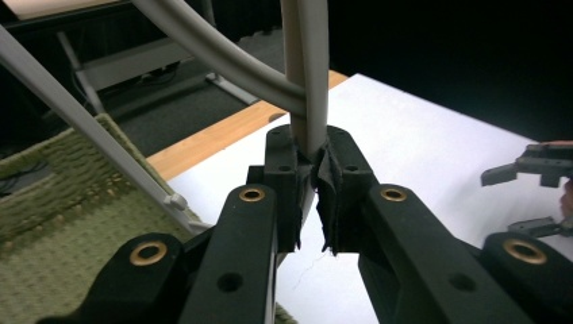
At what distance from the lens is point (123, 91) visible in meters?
1.999

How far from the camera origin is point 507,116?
773 millimetres

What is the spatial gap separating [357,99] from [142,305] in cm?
63.9

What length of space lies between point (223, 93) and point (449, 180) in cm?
173.2

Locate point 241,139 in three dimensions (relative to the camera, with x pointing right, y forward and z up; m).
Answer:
(-0.084, 0.541, 0.042)

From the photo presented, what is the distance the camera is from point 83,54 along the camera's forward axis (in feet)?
4.593

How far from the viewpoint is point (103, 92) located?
1928 mm

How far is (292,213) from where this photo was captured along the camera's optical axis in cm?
8.5

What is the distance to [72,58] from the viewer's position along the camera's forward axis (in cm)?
131.6

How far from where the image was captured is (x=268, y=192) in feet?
0.254

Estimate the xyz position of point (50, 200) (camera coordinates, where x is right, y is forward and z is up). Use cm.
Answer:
(-31.8, 39.2, -5.2)

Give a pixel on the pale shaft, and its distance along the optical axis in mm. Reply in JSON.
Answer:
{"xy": [311, 66], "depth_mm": 83}

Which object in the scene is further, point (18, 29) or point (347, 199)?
point (18, 29)

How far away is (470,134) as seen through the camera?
1.800 ft

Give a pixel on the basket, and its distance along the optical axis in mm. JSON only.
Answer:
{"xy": [54, 203], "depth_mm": 397}

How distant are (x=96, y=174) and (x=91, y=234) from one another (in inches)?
3.38

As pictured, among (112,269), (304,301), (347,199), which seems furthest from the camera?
(304,301)

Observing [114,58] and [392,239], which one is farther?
[114,58]

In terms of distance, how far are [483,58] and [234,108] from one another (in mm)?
1371
